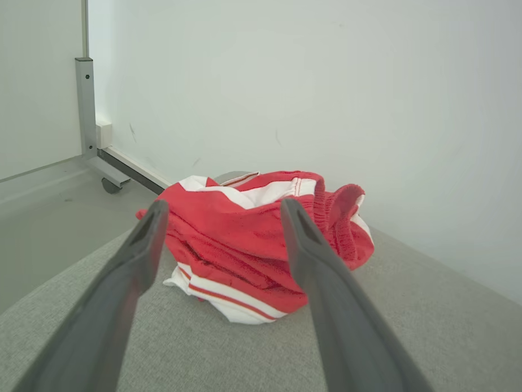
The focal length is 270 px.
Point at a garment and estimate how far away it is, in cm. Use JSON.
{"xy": [224, 234], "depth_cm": 23.3}
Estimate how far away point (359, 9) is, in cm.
47.0
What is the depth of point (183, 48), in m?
0.67
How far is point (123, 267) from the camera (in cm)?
7.7
